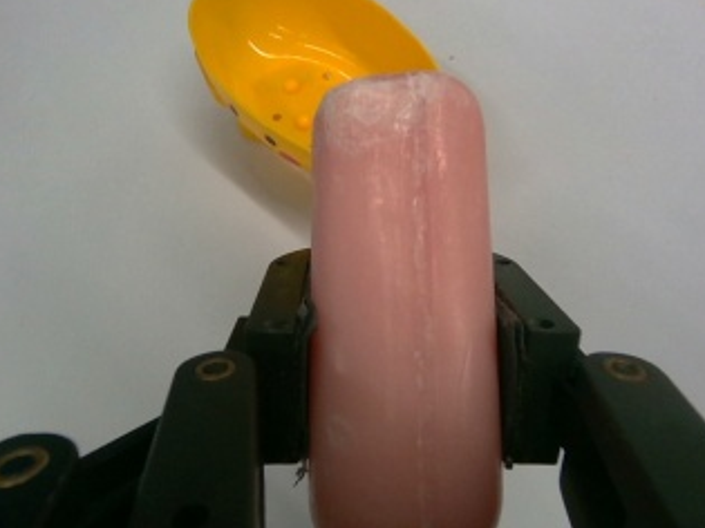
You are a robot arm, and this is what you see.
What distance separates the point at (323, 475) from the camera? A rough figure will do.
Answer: 0.08 m
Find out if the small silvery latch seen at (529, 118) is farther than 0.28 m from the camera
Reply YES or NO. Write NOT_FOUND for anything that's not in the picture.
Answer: NOT_FOUND
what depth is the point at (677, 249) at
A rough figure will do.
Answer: 0.22 m
